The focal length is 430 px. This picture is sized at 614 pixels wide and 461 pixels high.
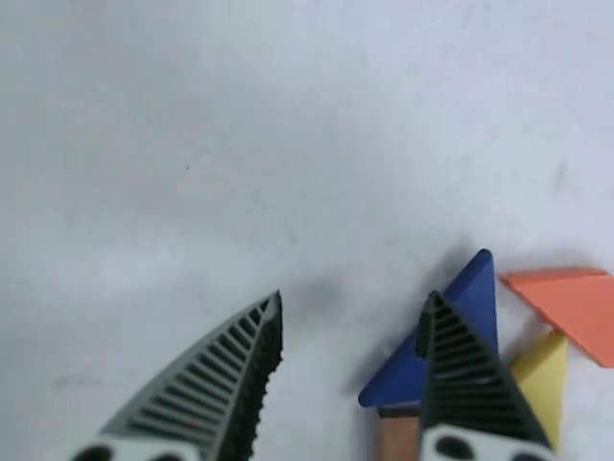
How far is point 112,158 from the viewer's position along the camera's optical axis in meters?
0.131

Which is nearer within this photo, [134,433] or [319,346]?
[134,433]

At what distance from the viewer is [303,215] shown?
0.136m

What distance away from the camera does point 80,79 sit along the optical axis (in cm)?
12.8

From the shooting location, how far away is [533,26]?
0.133m

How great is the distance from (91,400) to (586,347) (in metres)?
0.162

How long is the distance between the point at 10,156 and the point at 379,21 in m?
0.117

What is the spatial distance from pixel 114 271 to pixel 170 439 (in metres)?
0.072

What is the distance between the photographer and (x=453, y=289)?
13.8 cm

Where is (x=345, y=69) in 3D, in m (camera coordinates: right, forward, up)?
(0.012, 0.132, 0.049)

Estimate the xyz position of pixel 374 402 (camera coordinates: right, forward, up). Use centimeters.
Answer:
(2.1, 13.6, -5.4)

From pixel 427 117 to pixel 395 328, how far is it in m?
0.068

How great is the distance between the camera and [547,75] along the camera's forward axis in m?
0.136

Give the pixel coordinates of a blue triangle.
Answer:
(475, 292)

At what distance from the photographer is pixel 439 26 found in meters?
0.132

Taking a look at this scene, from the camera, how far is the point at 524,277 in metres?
0.142

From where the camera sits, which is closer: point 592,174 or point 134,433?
point 134,433
